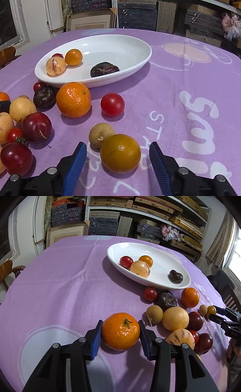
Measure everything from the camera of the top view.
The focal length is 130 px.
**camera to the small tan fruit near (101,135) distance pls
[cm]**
I'd estimate 13.3 centimeters.

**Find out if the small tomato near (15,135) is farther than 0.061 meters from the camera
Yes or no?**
Yes.

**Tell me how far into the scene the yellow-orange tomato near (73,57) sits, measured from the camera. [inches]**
It's roughly 10.4 inches from the lens.

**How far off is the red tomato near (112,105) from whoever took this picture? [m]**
0.165 meters from the camera.

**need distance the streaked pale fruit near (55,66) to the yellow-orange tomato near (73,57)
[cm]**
About 4.3 centimeters, straight-line.

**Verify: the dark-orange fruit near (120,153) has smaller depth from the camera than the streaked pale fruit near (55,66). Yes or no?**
Yes.

